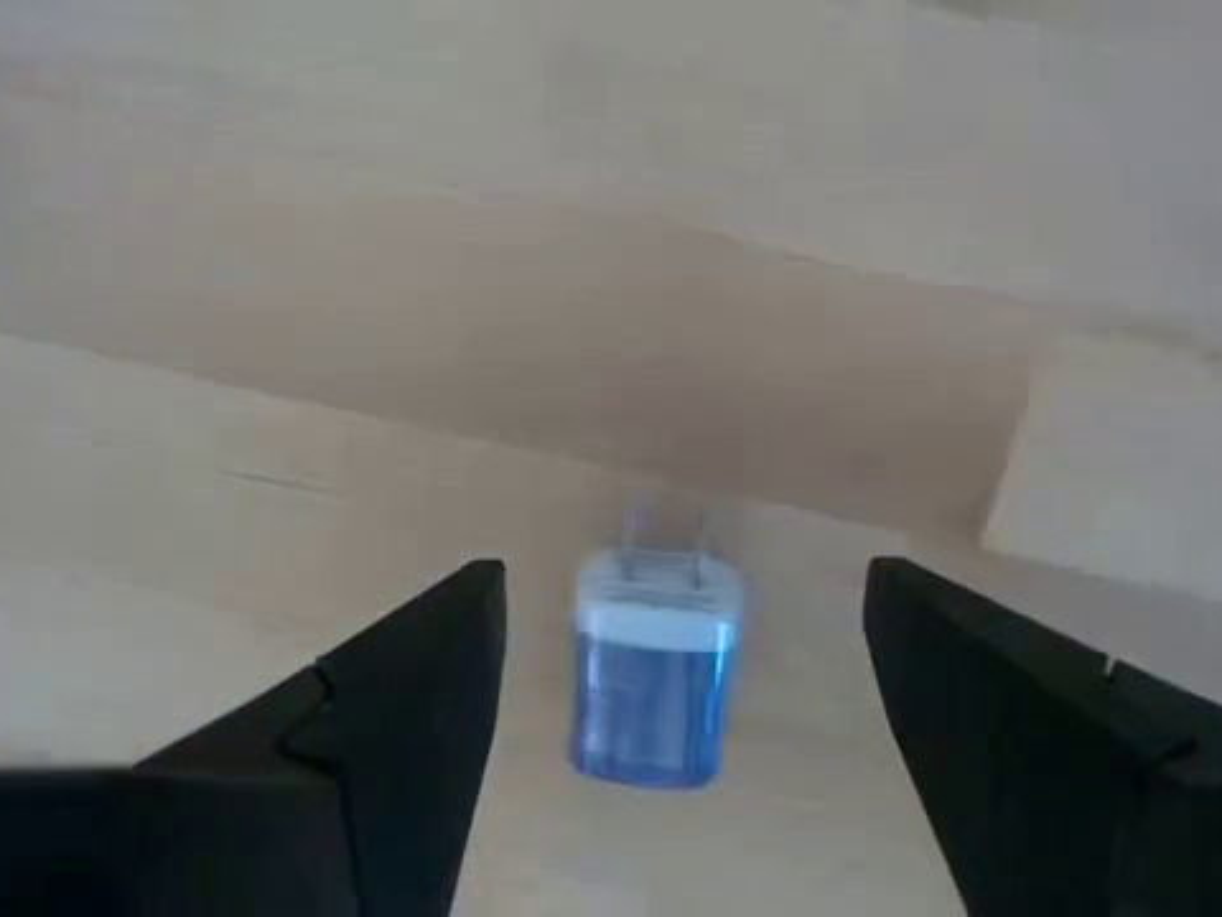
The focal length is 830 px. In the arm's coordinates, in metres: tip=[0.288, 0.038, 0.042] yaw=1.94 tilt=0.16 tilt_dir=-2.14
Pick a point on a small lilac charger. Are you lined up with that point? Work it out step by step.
Small lilac charger: pixel (660, 668)
Spot straight below the gripper: (699, 475)
Offset right in the picture ≈ -0.006 m
Offset up in the picture ≈ -0.029 m
Picture right, in the arm's axes = (cos(yaw), sin(yaw)) = (cos(1.94), sin(1.94)) = (-0.361, 0.933)
Picture up, in the arm's axes = (-sin(yaw), cos(yaw)) = (-0.933, -0.361)
Move = offset right * picture right + offset up * picture up = -0.006 * (-0.361, 0.933) + (-0.029) * (-0.933, -0.361) = (0.029, 0.005) m
New position = tip + move = (0.288, 0.038) + (0.029, 0.005) = (0.317, 0.043) m
Distance to move = sqrt(0.029^2 + 0.005^2) = 0.029 m
Lined up (within 0.02 m)? 0.029 >= 0.02, so no
